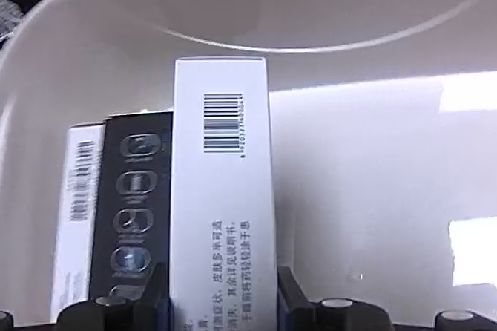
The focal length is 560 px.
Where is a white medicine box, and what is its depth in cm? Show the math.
Position in the image: (221, 201)
Endpoints: (170, 243), (275, 243)
Apparent size = 275 − 170 = 105 px
Physical size ≈ 2.3 cm
Depth = focal length × physical size / apparent size = 560 × 2.3 / 105 = 12.3 cm
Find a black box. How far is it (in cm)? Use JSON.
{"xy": [133, 201], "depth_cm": 21.3}
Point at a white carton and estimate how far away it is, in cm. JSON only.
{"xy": [78, 210], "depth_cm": 22.8}
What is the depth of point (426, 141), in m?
0.267
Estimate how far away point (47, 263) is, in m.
0.238
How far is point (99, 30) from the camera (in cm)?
25.5
